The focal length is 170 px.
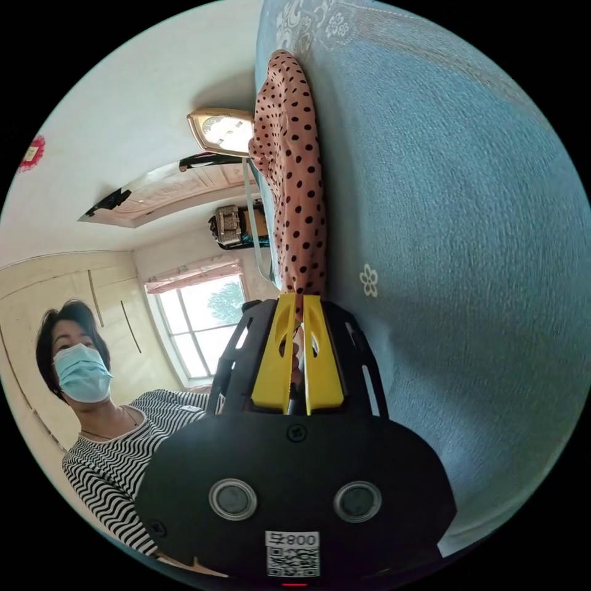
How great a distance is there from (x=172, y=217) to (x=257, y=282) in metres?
2.33

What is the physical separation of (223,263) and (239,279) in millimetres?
550

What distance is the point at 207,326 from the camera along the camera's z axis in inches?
171.88

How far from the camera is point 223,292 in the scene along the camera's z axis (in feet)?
13.30

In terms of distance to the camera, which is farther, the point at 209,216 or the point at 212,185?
the point at 209,216

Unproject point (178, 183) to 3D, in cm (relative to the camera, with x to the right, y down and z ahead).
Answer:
(-142.9, -140.1, 149.4)

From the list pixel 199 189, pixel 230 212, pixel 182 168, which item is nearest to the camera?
pixel 182 168

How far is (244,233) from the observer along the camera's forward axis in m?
2.82

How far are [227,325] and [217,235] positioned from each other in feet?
8.36

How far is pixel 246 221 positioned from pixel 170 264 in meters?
2.33

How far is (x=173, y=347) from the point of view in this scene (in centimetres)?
445.0

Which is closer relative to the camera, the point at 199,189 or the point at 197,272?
the point at 199,189

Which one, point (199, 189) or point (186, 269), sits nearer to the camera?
point (199, 189)

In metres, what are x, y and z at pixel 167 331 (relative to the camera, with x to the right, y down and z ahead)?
(-3.899, 0.925, 4.266)

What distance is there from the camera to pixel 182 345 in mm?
4515

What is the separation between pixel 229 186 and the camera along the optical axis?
207.2 centimetres

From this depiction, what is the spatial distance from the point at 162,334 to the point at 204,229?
3256 millimetres

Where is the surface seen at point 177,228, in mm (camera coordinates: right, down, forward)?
(-2479, -1494, 2872)

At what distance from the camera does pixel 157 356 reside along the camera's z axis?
12.385 feet

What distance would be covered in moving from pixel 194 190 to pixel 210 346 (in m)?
4.13

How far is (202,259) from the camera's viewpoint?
352.9cm

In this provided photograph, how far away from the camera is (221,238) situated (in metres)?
2.66

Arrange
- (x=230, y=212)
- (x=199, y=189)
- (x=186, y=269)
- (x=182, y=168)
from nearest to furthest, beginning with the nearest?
(x=182, y=168)
(x=199, y=189)
(x=230, y=212)
(x=186, y=269)
